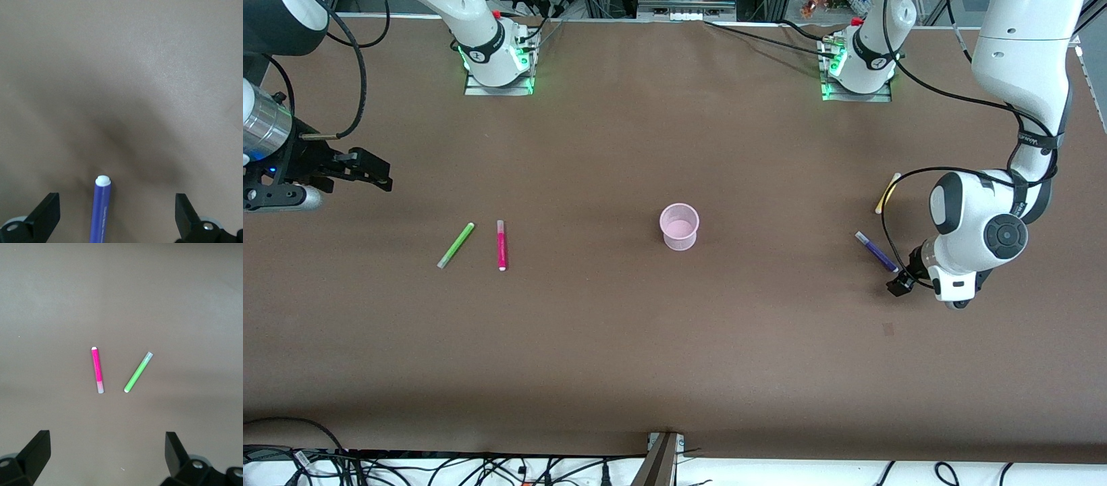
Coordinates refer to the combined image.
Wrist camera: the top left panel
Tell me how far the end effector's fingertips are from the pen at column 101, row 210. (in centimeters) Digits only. 3.9
